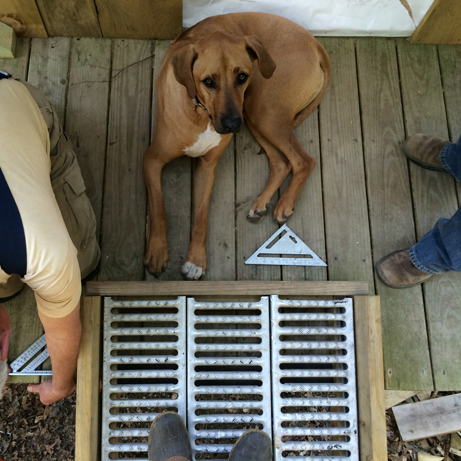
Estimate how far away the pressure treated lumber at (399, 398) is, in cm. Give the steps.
Endpoints: (384, 390), (419, 391)
Actual size ≈ 19.2 cm
Size in pixels = √((419 − 384)² + (391 − 390)²) = 35 px
Focal length ≈ 420 px
Distance = focal length × actual size ÷ size in pixels = 420 × 19.2 ÷ 35 = 230.4 cm
